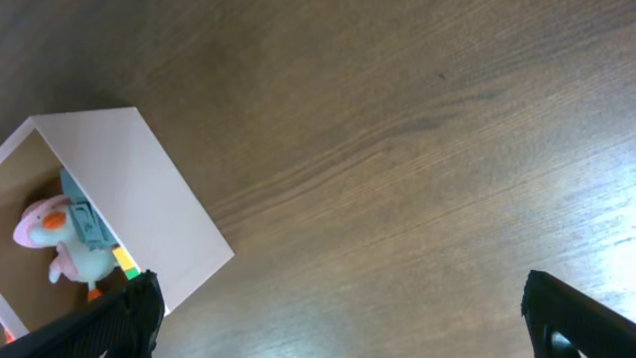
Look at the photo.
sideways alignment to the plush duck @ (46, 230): Left 30 cm.
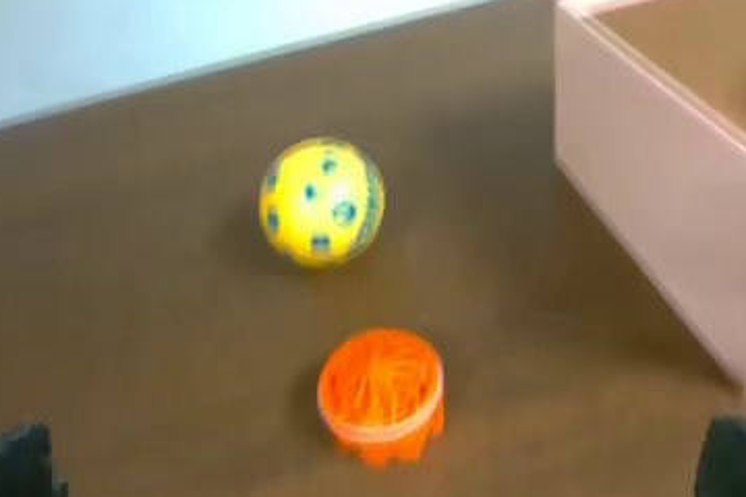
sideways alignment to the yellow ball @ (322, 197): Left 3 cm.
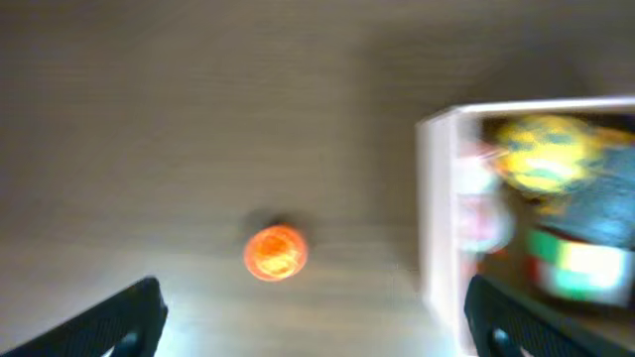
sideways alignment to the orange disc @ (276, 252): Left 4 cm.
